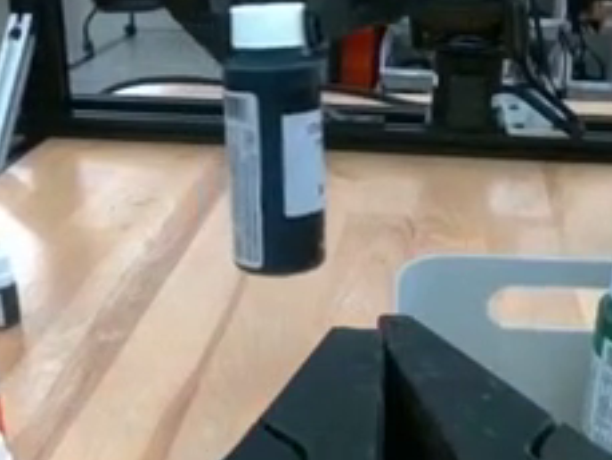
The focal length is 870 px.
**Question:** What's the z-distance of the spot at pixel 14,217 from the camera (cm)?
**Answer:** 59 cm

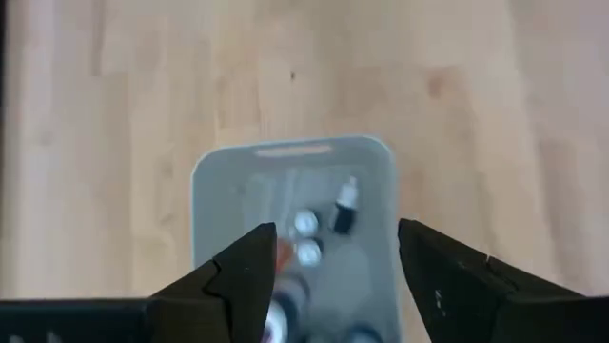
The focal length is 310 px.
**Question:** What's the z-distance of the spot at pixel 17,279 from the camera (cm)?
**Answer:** 32 cm

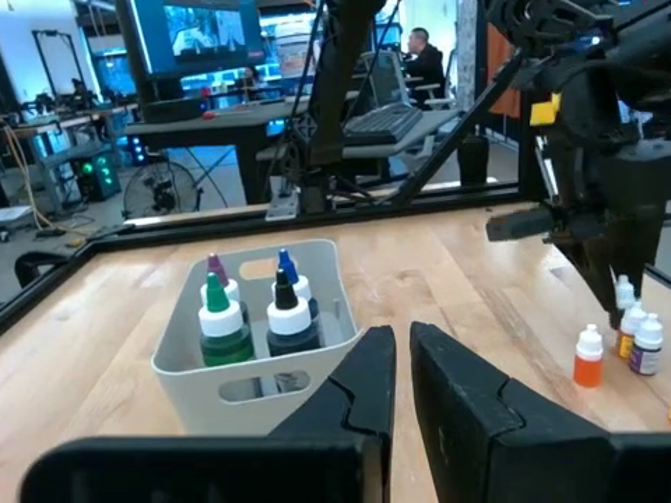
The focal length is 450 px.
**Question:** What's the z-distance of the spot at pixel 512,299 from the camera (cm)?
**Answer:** 46 cm

